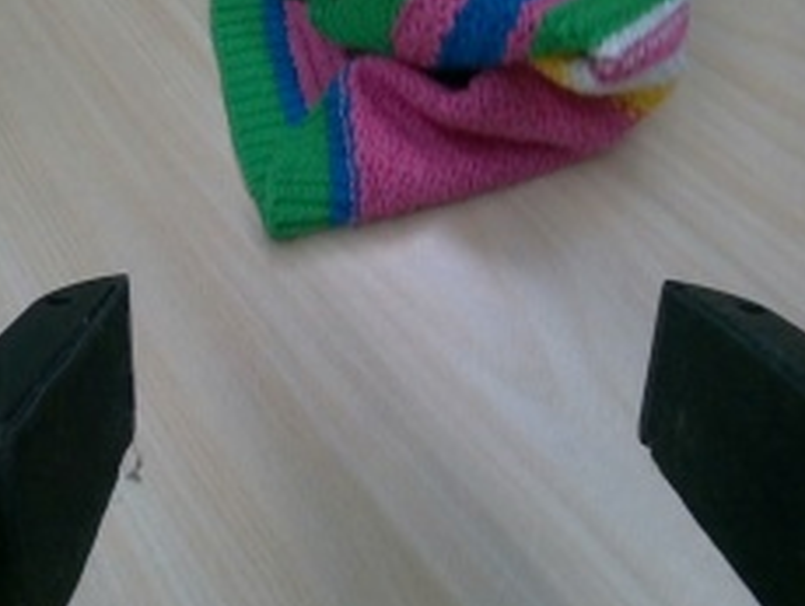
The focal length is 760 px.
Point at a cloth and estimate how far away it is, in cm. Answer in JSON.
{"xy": [467, 22], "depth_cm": 17.5}
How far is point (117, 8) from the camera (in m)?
0.254
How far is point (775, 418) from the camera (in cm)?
7.4
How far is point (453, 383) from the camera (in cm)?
19.0
